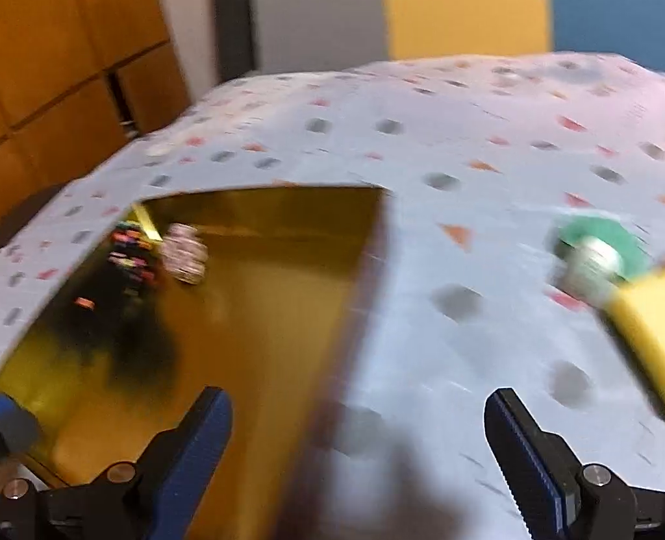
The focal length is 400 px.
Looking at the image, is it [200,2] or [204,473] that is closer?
[204,473]

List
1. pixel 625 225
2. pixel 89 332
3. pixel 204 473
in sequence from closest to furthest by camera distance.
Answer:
pixel 204 473, pixel 89 332, pixel 625 225

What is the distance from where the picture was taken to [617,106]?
43.9 cm

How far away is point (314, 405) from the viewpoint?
17.6 centimetres

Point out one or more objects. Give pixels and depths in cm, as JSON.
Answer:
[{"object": "patterned counter", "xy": [491, 141], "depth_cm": 46.4}]

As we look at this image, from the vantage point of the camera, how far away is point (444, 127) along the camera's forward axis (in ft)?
1.685

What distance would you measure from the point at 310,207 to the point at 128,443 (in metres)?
0.236

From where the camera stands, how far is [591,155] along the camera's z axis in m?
0.397

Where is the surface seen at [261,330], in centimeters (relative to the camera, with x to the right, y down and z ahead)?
(-5.2, 4.3, 28.6)

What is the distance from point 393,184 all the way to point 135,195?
0.380m

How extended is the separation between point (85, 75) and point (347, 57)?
31.63 inches

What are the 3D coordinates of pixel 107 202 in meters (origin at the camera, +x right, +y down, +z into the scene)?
(-0.356, -0.109, 0.553)

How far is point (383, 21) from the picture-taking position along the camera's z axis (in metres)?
0.825

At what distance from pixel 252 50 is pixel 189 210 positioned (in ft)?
2.940

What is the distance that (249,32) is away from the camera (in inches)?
40.26

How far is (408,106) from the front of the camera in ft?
1.860

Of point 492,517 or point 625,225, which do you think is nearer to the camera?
point 492,517

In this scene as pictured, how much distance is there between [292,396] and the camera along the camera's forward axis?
239 mm
